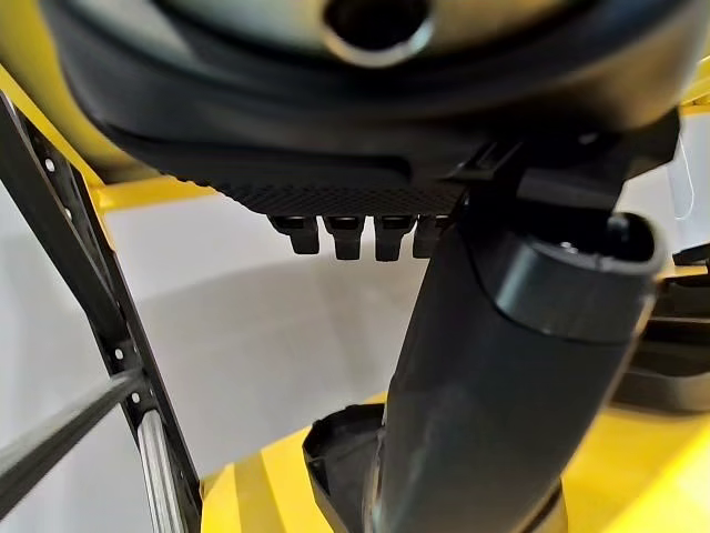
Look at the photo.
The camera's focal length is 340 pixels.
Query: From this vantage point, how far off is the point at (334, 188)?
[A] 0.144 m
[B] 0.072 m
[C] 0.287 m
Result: B
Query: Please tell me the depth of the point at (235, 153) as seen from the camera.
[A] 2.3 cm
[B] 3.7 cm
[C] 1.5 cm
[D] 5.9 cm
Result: D
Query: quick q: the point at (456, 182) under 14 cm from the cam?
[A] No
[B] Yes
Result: B
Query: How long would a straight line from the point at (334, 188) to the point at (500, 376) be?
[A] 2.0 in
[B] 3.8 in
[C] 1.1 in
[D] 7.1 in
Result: A
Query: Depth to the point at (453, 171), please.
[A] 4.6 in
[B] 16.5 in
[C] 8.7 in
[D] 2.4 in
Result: D
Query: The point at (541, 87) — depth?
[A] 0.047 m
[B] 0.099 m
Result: A
